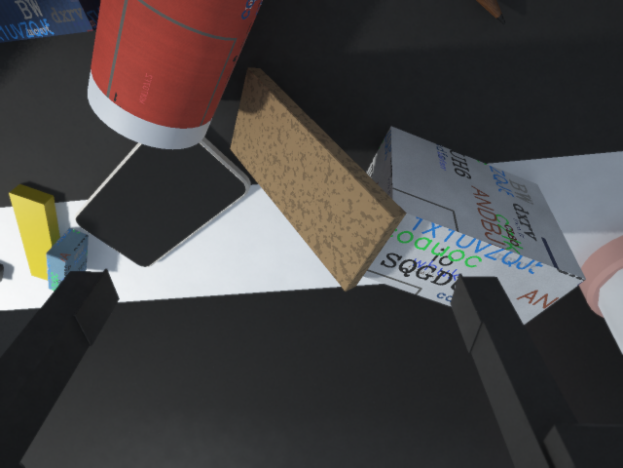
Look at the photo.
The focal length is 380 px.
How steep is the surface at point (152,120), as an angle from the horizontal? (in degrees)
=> 19
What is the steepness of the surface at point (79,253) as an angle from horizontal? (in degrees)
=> 90
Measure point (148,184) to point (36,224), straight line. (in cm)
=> 13
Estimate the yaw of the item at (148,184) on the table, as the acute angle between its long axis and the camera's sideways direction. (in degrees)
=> 42
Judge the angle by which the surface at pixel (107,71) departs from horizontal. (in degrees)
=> 28
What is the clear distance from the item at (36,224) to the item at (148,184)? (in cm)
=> 2
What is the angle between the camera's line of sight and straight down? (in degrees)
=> 43
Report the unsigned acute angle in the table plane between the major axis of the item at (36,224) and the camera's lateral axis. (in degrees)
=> 70
